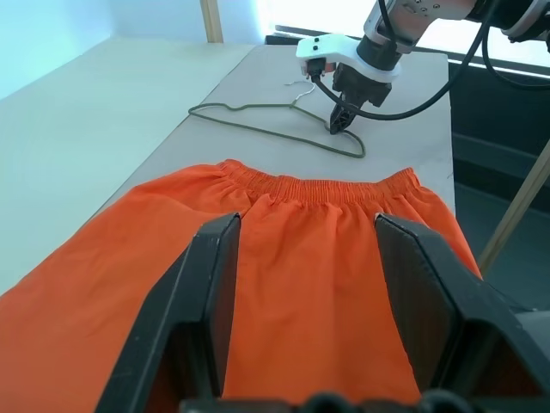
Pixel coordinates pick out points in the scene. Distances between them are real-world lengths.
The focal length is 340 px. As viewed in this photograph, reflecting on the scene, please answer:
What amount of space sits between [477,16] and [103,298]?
0.438 meters

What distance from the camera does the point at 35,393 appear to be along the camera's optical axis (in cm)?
26.6

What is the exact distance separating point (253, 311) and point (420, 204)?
0.208 metres

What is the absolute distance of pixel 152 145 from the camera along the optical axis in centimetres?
51.5

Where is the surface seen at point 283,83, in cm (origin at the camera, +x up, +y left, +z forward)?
(22.9, -1.3, 62.9)

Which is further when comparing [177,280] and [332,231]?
[332,231]

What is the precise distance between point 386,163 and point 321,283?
0.212 meters

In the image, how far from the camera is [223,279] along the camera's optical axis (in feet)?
0.241

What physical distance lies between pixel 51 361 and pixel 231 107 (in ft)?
1.444

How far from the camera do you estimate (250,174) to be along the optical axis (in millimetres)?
430

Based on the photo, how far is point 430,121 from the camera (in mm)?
498

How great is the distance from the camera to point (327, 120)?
20.61 inches

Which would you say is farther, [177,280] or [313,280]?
[313,280]

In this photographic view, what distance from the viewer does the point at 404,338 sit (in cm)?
8.2

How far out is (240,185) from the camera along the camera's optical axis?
1.379ft

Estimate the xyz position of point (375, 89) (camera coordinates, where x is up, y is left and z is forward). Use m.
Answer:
(0.148, -0.125, 0.426)
